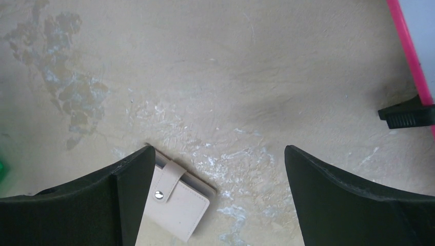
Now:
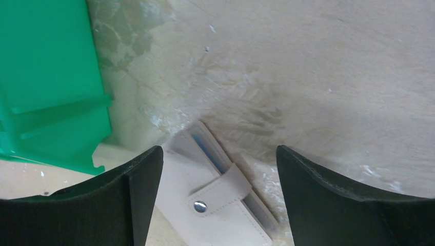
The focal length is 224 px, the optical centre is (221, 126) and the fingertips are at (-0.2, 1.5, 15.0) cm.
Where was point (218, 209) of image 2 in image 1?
[170, 192]
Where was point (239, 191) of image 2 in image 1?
[176, 174]
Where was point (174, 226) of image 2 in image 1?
[149, 218]
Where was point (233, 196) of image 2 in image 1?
[174, 179]
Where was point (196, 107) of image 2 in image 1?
[139, 136]
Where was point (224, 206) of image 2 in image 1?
[172, 188]
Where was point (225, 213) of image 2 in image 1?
[175, 194]
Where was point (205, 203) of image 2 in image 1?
[161, 191]
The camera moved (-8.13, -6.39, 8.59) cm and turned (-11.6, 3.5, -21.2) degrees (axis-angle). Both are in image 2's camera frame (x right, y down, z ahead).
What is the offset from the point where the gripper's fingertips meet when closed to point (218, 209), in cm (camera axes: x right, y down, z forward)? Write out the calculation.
Match in image 1: (170, 192)
Lens distortion: small
With the camera's turn undone = (170, 192) rotated by (11.6, -3.5, 21.2) degrees = (145, 122)
Parallax in y = 122 - 209 = -87 px
Pixels from centre = 122 - 126 = -4 px
Depth = (focal length * move down - pixels from centre * move ahead) / parallax = (224 * (-6.39) - (-4) * 8.59) / (-87) = (-1431.36 - (-34.36)) / (-87) = -1397 / (-87) = 16.1 cm
Right of the camera = (x - centre x) * depth / focal length = (218 - 221) * 16.1 / 224 = -0.2 cm
Down from the camera = (y - centre y) * depth / focal length = (209 - 126) * 16.1 / 224 = 6.0 cm
From the fingertips = (right, down, depth) - fingertips = (-0.2, 6.0, 16.1) - (-0.2, 1.5, 15.0) = (0.0, 4.5, 1.1) cm
Between the fingers? no
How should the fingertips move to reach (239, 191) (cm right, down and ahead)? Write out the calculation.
Match in image 1: (176, 174)
Lens distortion: small
With the camera's turn undone = (176, 174) rotated by (11.6, -3.5, 21.2) degrees = (156, 107)
Parallax in y = 107 - 191 = -84 px
Pixels from centre = 107 - 126 = -19 px
Depth = (focal length * move down - pixels from centre * move ahead) / parallax = (224 * (-6.39) - (-19) * 8.59) / (-84) = (-1431.36 - (-163.21)) / (-84) = -1268.15 / (-84) = 15.1 cm
Right of the camera = (x - centre x) * depth / focal length = (239 - 221) * 15.1 / 224 = 1.2 cm
Down from the camera = (y - centre y) * depth / focal length = (191 - 126) * 15.1 / 224 = 4.4 cm
From the fingertips = (right, down, depth) - fingertips = (1.2, 4.4, 15.1) - (-0.2, 1.5, 15.0) = (1.4, 2.9, 0.1) cm
Between the fingers? no
